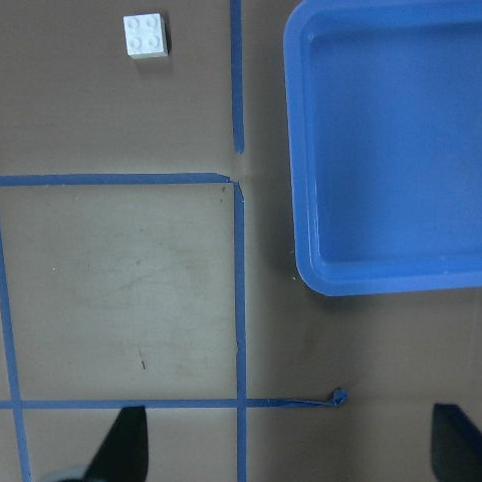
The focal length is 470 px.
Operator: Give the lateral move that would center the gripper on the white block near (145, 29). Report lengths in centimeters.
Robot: Left 11.3 cm.
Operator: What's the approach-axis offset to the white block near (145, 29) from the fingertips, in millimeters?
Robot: Roughly 279 mm.
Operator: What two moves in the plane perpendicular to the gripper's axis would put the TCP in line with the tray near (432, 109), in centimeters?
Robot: Right 15.0 cm and up 15.0 cm.
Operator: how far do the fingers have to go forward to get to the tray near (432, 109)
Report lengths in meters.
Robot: Roughly 0.295 m.
